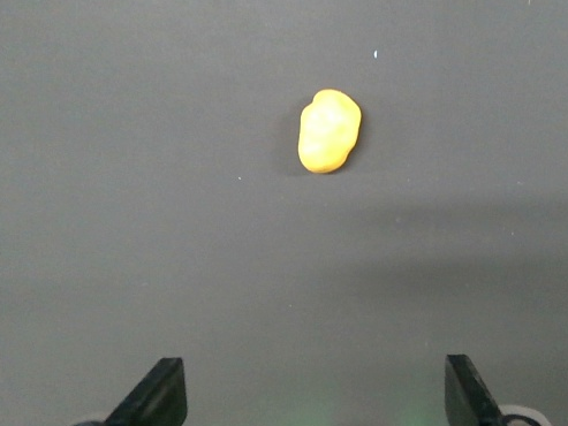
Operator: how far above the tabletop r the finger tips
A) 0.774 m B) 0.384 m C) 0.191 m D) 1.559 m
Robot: B
